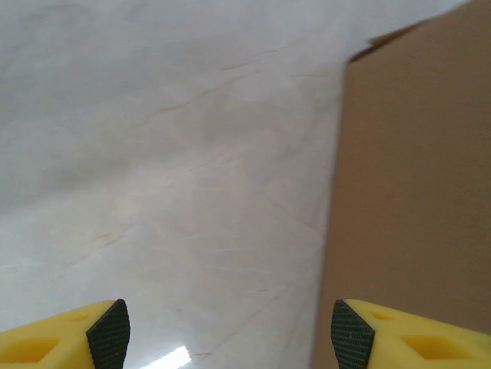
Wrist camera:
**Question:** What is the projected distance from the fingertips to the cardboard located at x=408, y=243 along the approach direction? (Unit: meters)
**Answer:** 0.046 m

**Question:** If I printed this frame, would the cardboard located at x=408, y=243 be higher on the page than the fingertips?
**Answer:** yes

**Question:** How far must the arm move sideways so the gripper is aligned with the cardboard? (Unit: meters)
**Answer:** 0.078 m to the right

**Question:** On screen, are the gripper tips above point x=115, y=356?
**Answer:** yes

